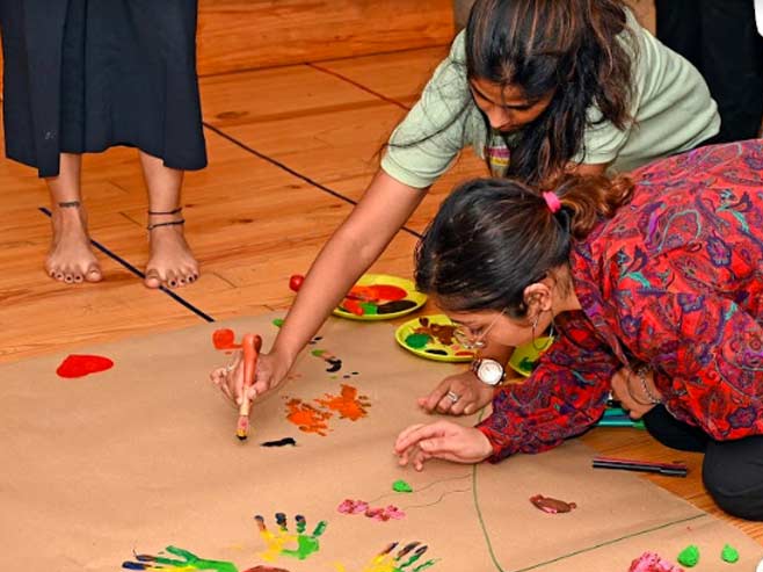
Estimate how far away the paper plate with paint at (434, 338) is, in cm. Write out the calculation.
Edge pixels: (394, 338), (475, 351)
Physical size: about 12.2 cm
Size in pixels = sqrt((475 - 394)^2 + (351 - 338)^2) = 82 px
Focal length: about 2630 px
Depth = focal length * physical size / size in pixels = 2630 * 12.2 / 82 = 391.3 cm
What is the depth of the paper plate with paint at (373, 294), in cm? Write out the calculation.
Edge pixels: (340, 302), (426, 302)
Physical size: about 13.2 cm
Size in pixels = 426 - 340 = 86 px
Depth = focal length * physical size / size in pixels = 2630 * 13.2 / 86 = 403.7 cm
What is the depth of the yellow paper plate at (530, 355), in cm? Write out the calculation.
Edge pixels: (542, 337), (515, 378)
Physical size: about 7.2 cm
Size in pixels = sqrt((542 - 515)^2 + (378 - 337)^2) = 49 px
Depth = focal length * physical size / size in pixels = 2630 * 7.2 / 49 = 386.4 cm
